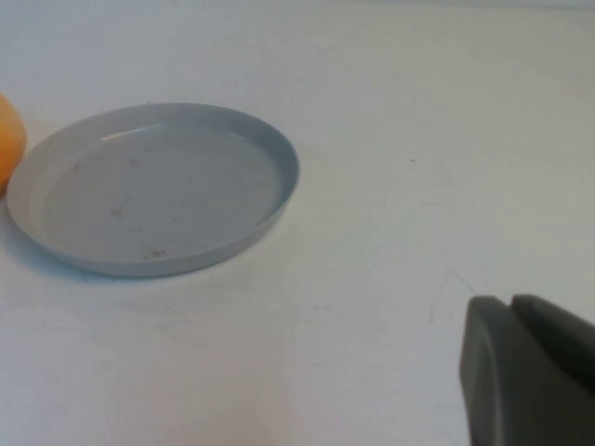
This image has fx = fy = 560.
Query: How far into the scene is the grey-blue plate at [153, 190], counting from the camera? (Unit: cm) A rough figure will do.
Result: 39 cm
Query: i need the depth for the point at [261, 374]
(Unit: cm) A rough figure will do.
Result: 28 cm
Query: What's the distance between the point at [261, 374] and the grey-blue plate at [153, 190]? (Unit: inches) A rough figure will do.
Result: 6 in
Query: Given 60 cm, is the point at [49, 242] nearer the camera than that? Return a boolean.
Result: true
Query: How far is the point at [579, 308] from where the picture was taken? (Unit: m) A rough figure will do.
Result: 0.33 m
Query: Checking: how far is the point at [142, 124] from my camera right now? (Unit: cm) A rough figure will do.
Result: 44 cm
